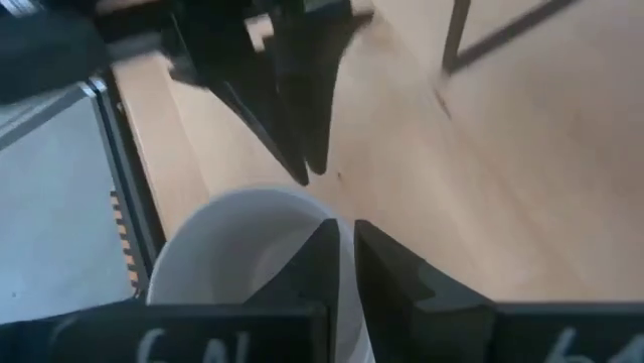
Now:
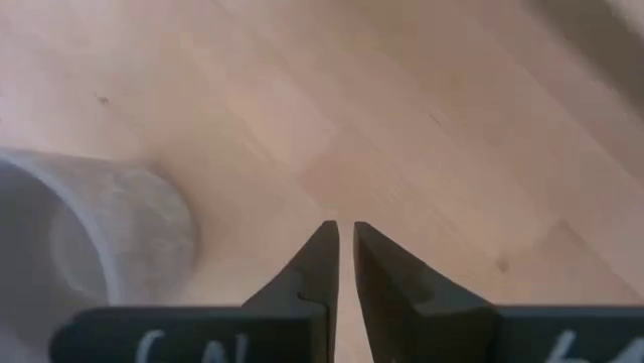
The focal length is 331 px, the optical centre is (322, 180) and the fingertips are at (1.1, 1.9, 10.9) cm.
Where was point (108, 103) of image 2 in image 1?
[341, 177]
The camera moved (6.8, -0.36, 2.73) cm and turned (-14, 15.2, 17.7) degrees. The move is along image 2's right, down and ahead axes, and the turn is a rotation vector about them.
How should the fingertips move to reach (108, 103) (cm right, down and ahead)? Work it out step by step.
In image 1: (341, 177)
Lens distortion: small
Corrected for the turn = (341, 177) rotated by (14, -15.2, -17.7) degrees = (237, 102)
Disparity in x = 237 - 108 = 129 px
Pixels from centre = 237 - 322 = -85 px
Depth = (focal length * move right - pixels from centre * move ahead) / disparity = (331 * 6.8 - (-85) * 2.73) / 129 = (2250.8 - (-232.05)) / 129 = 2482.85 / 129 = 19.2 cm
Right of the camera: about -12.6 cm
Down from the camera: about -4.5 cm
Offset = (right, down, depth) - fingertips = (-12.6, -4.5, 19.2) - (1.1, 1.9, 10.9) = (-13.7, -6.4, 8.3) cm
Between the fingers? no
